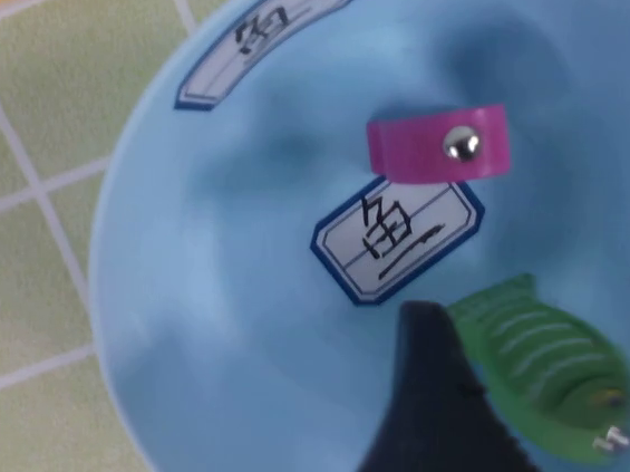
Edge to edge, how wide is the pink token? Use centimeters. Digits only.
Answer: 1.2
How far does the camera sit from the handwritten label? Use centimeters. Digits only.
Answer: 16.1
What depth does the camera see the light blue bowl at? Use centimeters. Digits only.
Answer: 15.5
Please tell me the depth of the pink token as seen from the camera. Use centimeters. Digits only.
Answer: 12.0
